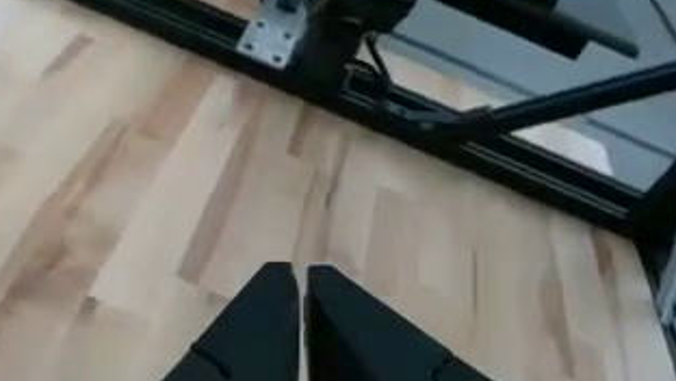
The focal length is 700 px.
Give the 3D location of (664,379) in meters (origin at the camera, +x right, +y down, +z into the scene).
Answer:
(0.258, 0.152, 0.604)

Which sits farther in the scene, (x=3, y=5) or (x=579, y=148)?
(x=579, y=148)

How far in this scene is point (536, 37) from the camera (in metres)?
1.024

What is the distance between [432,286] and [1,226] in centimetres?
32.6

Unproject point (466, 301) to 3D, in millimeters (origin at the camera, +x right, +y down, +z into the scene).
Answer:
(99, 88, 575)

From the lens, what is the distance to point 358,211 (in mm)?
603

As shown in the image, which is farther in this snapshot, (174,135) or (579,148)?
(579,148)

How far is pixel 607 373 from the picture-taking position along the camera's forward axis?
0.581m

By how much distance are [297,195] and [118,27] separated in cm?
25.8

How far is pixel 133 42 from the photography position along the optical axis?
654mm

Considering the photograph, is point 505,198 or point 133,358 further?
point 505,198

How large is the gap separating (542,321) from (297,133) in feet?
0.859

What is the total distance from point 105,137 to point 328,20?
0.802 feet

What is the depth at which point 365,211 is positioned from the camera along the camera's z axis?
0.606 meters

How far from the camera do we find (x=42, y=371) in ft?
1.237

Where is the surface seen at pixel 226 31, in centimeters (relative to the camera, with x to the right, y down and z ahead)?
(-11.8, -16.6, 72.0)

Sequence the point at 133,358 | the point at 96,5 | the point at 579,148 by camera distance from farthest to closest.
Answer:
the point at 579,148 → the point at 96,5 → the point at 133,358

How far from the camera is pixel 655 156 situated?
10.191ft

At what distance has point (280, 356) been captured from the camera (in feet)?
0.243

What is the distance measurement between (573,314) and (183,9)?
0.469 metres

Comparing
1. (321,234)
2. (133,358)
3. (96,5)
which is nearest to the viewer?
(133,358)

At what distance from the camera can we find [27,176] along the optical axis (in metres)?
0.474

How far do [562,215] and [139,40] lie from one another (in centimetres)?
45.2
